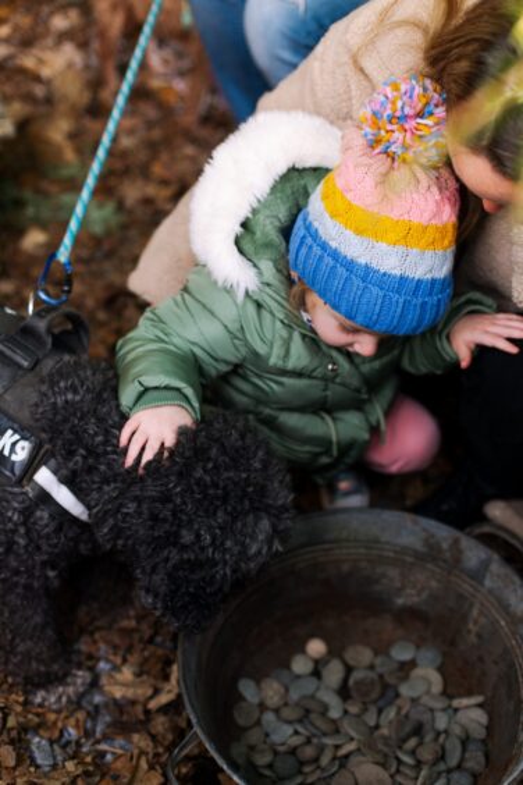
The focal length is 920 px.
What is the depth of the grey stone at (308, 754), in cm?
160.7
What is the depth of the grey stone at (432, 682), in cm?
172.1
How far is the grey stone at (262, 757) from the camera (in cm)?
159.6
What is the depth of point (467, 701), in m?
1.649
